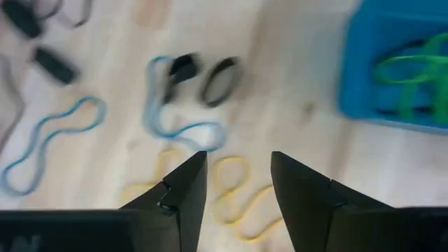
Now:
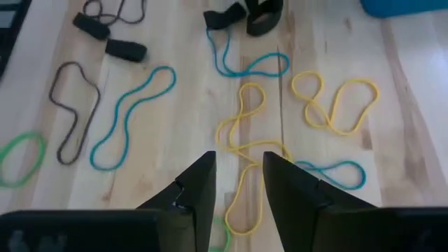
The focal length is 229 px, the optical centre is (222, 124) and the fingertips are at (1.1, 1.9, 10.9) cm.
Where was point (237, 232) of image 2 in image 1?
out of view
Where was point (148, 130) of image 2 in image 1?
[62, 166]
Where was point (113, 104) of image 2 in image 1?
[34, 125]
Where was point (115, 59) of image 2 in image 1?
[42, 71]
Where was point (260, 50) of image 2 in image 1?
[200, 114]
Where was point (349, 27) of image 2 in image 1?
[309, 116]
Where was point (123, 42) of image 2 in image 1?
[54, 55]
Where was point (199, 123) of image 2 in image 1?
[113, 174]
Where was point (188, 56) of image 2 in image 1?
[122, 94]
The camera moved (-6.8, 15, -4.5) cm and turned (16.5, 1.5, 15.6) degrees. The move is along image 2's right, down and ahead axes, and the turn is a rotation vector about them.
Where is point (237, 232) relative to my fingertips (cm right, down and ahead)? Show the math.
Match in image 1: out of view, so can't triangulate
Depth by eye ≈ 21.0 cm
Right of the camera = (x - centre x) · depth / focal length = (237 - 222) · 21.0 / 229 = 1.4 cm
Down from the camera = (y - centre y) · depth / focal length = (232 - 124) · 21.0 / 229 = 9.9 cm
Offset = (right, down, depth) - fingertips = (1.4, 9.9, 21.0) - (1.1, 1.9, 10.9) = (0.3, 8.0, 10.1) cm
Between the fingers? no
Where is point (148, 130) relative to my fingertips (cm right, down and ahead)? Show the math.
Match in image 1: (62, 166)
Lens distortion: small
Corrected for the turn = (62, 166) rotated by (-16.5, -1.5, -15.6) degrees = (60, 293)
Disparity in y = 293 - 130 = 163 px
Pixels from centre = 293 - 124 = 169 px
Depth = (focal length · move down - pixels from centre · move ahead) / disparity = (229 · 15 - 169 · (-4.5)) / 163 = (3435 - (-760.5)) / 163 = 4195.5 / 163 = 25.7 cm
Right of the camera = (x - centre x) · depth / focal length = (148 - 222) · 25.7 / 229 = -8.3 cm
Down from the camera = (y - centre y) · depth / focal length = (130 - 124) · 25.7 / 229 = 0.7 cm
Offset = (right, down, depth) - fingertips = (-8.3, 0.7, 25.7) - (1.1, 1.9, 10.9) = (-9.4, -1.2, 14.8) cm
Between the fingers? no
